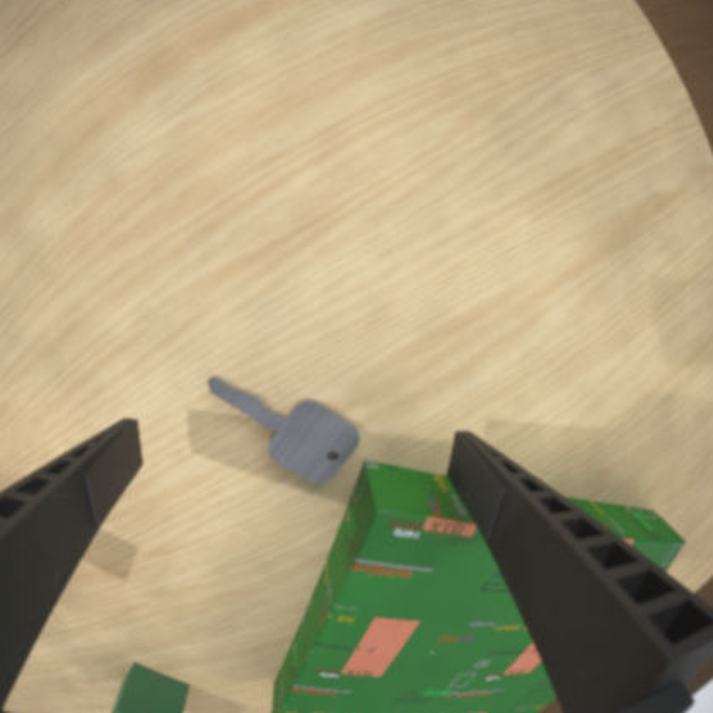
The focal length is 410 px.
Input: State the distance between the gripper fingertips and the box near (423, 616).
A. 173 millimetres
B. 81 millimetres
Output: B
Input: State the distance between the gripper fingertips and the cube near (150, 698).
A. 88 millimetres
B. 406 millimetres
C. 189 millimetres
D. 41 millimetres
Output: C
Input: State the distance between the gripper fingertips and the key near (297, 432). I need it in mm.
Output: 14 millimetres
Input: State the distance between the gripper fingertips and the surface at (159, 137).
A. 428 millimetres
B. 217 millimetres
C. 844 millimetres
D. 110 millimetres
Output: D
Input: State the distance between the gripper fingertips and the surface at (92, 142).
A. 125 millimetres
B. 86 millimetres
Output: A
